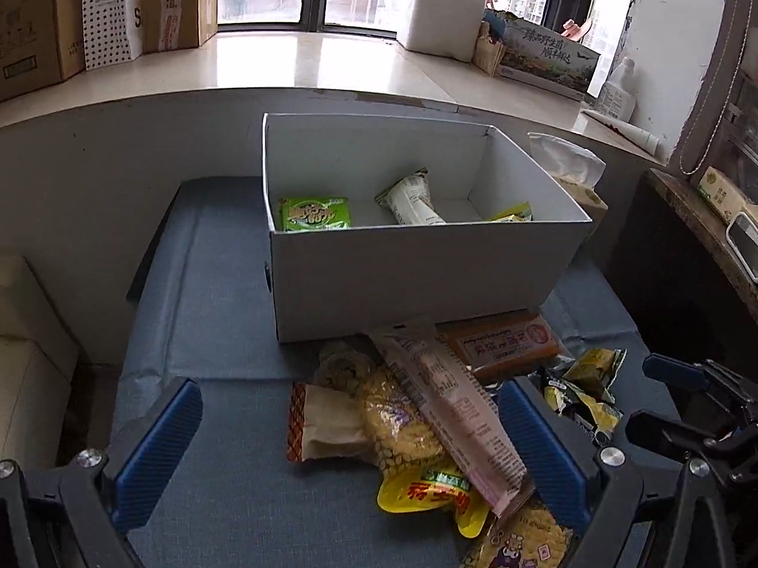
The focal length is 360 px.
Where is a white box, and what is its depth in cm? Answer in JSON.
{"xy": [374, 273], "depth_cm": 26.1}
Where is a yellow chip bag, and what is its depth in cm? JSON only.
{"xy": [429, 487], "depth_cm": 20.8}
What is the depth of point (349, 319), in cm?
29.6
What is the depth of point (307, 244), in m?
0.227
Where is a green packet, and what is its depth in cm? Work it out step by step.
Location: (302, 215)
Edges: (280, 214), (349, 212)
Size in pixels = sqrt((349 - 280)^2 + (214 - 212)^2) = 69 px
Real size: about 7.2 cm
Depth = focal length * real size / size in pixels = 360 * 7.2 / 69 = 37.6 cm
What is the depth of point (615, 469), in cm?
5.8
